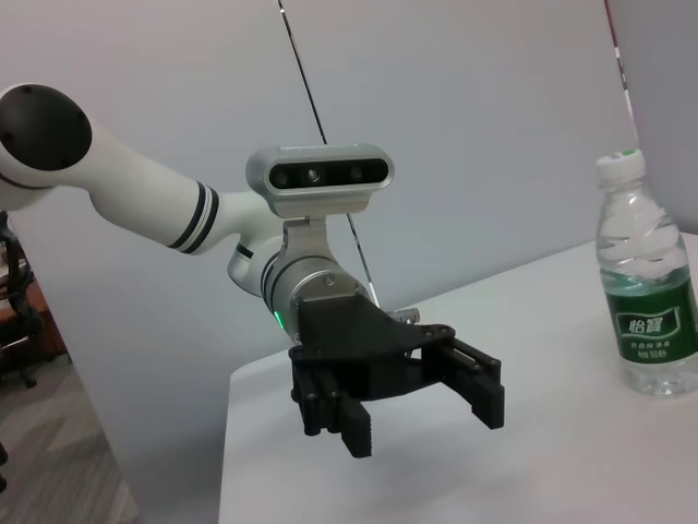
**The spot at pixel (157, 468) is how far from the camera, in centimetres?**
approximately 90.7cm

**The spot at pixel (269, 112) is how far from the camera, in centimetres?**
approximately 82.9cm

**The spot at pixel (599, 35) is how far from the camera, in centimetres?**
approximately 85.9cm

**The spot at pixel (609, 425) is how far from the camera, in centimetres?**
approximately 47.2cm

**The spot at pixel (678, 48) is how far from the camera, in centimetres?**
approximately 74.3cm

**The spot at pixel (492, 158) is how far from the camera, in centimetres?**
approximately 87.7cm

